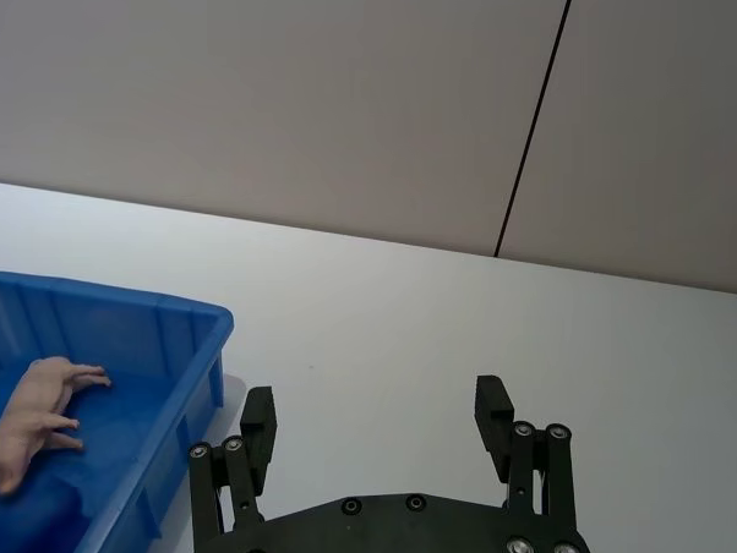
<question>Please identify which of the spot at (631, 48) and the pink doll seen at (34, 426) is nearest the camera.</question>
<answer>the pink doll seen at (34, 426)</answer>
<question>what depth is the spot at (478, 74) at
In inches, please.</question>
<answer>17.9 in</answer>
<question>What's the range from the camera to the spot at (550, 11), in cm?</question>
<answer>41.8 cm</answer>
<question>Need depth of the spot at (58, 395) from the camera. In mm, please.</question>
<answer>300 mm</answer>
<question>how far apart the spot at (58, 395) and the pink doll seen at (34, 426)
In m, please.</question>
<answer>0.025 m</answer>
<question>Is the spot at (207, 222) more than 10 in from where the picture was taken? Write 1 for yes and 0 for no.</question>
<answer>1</answer>
